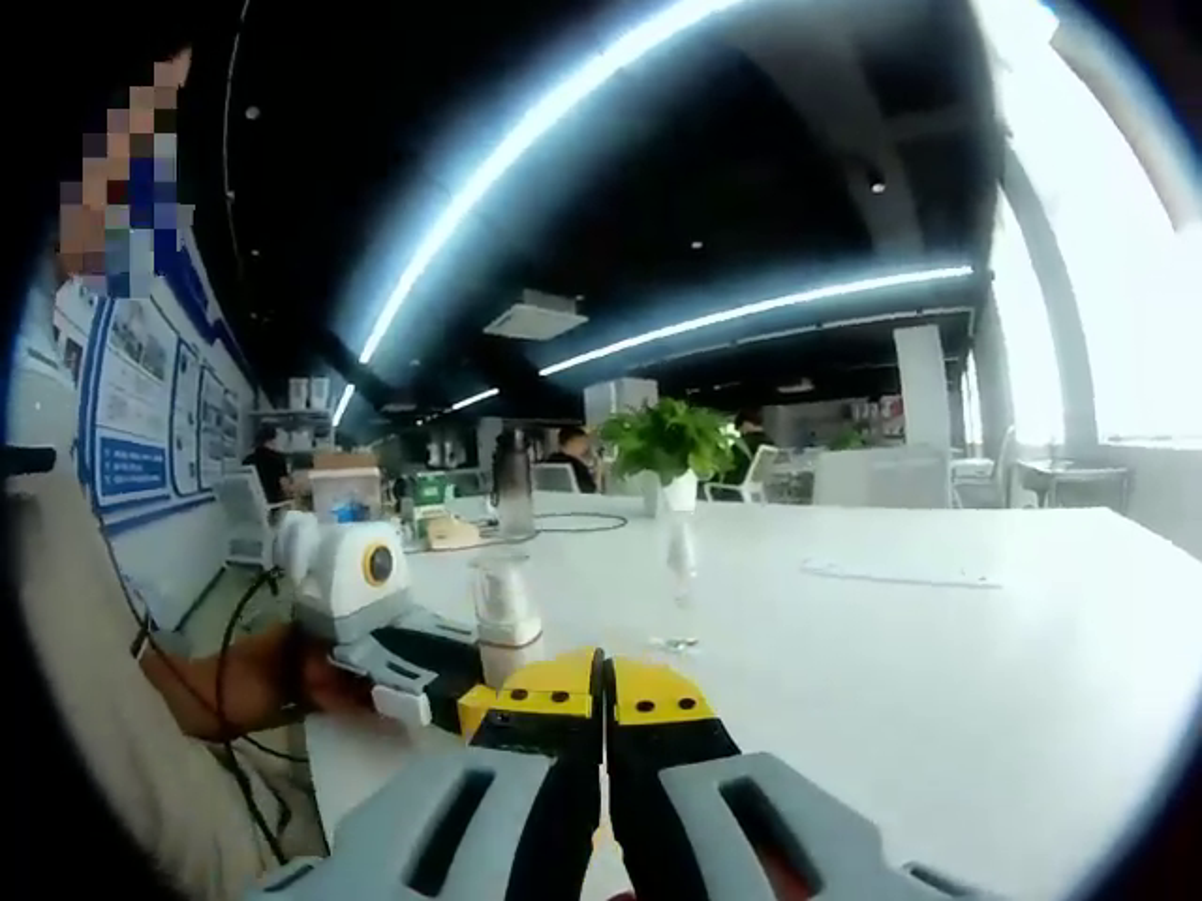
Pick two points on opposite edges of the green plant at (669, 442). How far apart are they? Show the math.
Real size ≈ 30.4 cm
Endpoints: (616, 460), (729, 424)
Size in pixels = √((729 - 616)² + (460 - 424)²) = 119 px
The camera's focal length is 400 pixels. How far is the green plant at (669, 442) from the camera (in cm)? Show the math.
Distance from the camera = focal length · real size / size in pixels = 400 · 30.4 / 119 = 102.2 cm
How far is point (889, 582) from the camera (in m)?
0.39
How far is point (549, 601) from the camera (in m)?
0.45
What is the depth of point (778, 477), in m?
3.24
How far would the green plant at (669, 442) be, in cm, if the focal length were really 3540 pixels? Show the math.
Distance from the camera = focal length · real size / size in pixels = 3540 · 30.4 / 119 = 904.3 cm
